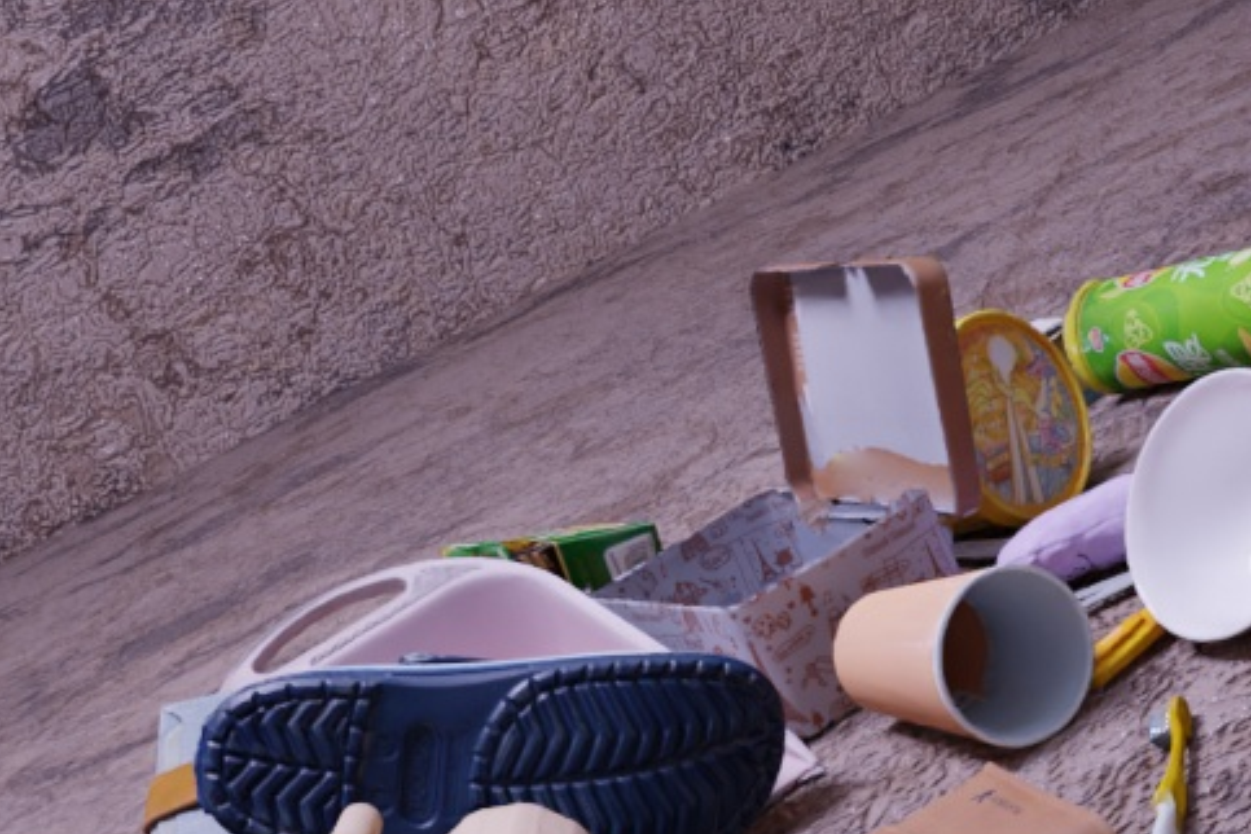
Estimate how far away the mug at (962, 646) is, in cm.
106.3
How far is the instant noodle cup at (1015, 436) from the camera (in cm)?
131.3
